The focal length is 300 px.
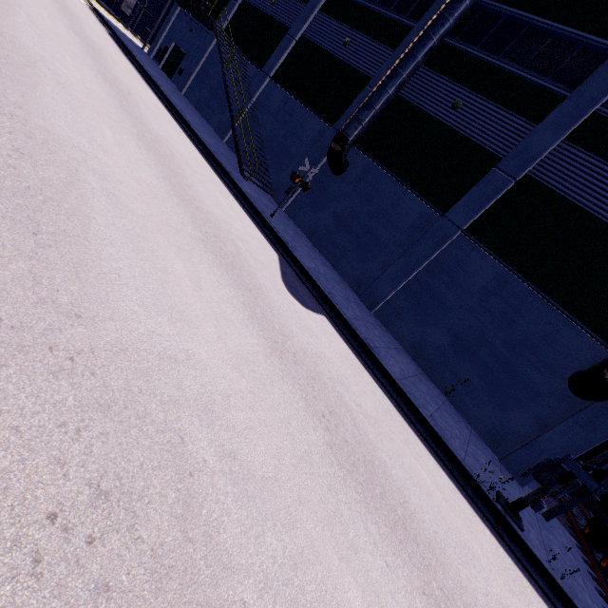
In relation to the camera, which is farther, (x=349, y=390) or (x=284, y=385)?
(x=349, y=390)

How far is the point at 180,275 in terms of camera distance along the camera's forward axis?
5113 millimetres

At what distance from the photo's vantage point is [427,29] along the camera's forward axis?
12.7 metres

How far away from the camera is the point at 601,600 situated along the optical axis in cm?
755

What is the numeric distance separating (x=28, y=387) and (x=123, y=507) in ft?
3.90

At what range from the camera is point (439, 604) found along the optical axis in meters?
3.84

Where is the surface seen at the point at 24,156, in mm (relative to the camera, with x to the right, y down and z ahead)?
(-4084, -2156, 4438)

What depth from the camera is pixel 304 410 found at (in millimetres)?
4824

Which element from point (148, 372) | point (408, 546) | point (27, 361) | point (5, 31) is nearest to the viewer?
point (27, 361)

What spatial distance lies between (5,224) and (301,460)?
4393mm

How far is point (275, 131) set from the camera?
18.6m

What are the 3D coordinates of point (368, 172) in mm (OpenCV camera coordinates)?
(3156, -6475, 14961)

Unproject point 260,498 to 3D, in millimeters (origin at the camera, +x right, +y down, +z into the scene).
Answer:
(-444, 1995, 3121)

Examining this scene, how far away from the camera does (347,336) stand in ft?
30.0

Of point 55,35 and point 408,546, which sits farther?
point 55,35

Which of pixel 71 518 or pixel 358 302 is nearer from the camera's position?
pixel 71 518

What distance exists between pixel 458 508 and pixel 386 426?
6.84 feet

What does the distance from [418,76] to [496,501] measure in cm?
1693

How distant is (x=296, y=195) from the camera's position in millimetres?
17062

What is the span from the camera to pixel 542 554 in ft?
22.9

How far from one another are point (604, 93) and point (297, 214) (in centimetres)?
1265

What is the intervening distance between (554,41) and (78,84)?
662 inches

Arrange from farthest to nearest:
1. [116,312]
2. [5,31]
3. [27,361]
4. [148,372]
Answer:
[5,31]
[116,312]
[148,372]
[27,361]
